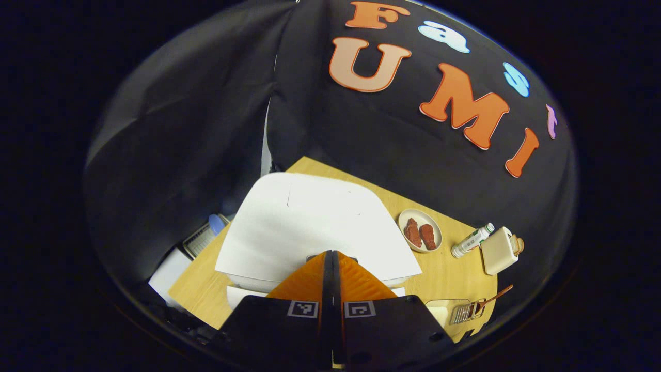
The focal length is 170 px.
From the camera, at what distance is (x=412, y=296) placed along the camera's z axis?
2.43 inches

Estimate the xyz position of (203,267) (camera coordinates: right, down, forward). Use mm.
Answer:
(-290, 207, 254)

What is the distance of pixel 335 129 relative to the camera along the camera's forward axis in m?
0.710

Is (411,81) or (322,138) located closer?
(411,81)

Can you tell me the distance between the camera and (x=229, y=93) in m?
0.481

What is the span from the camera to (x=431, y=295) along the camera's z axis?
0.996 ft

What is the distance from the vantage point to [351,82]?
1.778 ft

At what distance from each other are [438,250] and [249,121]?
104.8cm

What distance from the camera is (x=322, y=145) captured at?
2.616 ft

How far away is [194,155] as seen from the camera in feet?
1.608

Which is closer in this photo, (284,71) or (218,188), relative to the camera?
(284,71)

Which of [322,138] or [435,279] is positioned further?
[322,138]

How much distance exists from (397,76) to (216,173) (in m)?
0.943

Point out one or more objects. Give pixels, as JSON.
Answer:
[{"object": "white rice cooker", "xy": [315, 227]}]

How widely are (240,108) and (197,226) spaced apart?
730 millimetres

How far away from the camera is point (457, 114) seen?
16.70 inches

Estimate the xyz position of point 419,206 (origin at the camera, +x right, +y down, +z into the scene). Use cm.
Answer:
(39.2, 9.2, 64.5)

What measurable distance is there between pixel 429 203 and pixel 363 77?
0.716m
